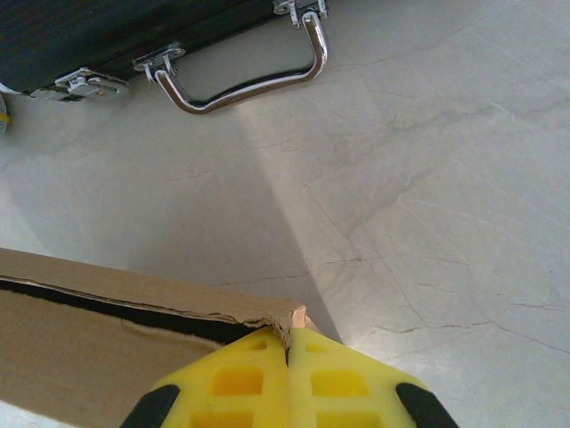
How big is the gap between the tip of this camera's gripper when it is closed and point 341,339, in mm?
153

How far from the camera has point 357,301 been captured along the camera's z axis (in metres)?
0.226

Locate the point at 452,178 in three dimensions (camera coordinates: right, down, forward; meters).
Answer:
(0.097, -0.021, 0.197)

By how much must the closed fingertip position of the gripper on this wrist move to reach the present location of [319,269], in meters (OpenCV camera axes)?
(0.024, 0.001, 0.138)

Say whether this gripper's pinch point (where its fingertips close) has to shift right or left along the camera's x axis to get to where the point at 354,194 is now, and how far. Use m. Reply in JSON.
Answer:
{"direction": "right", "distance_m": 0.044}

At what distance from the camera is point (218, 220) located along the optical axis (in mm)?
248

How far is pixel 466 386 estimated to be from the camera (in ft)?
0.697

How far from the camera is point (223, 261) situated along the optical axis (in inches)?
9.92

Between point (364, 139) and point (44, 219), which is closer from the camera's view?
point (364, 139)

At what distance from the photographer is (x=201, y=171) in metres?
0.246

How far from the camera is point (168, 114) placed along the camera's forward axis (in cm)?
24.7

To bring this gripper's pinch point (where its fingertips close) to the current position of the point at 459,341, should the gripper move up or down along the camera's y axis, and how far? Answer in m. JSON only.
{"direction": "down", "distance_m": 0.041}

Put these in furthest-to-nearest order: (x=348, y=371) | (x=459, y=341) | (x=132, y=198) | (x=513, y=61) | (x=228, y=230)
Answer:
(x=132, y=198) → (x=228, y=230) → (x=459, y=341) → (x=513, y=61) → (x=348, y=371)

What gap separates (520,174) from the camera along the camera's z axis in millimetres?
186

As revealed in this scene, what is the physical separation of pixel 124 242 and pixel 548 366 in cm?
29.5

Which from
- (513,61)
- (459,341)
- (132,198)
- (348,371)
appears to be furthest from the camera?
(132,198)

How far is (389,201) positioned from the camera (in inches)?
8.26

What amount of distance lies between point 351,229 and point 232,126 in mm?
103

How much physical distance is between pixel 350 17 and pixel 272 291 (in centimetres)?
17.8

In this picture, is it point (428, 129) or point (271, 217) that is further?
point (271, 217)

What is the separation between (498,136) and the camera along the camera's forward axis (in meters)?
0.187

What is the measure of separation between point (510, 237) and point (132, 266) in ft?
0.862

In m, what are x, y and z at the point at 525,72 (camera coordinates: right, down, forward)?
(0.126, -0.073, 0.179)

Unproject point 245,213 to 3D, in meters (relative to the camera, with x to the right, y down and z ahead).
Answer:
(-0.024, -0.001, 0.241)

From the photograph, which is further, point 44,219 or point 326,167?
point 44,219

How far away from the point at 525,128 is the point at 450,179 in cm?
4.4

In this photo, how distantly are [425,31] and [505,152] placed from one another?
0.079 m
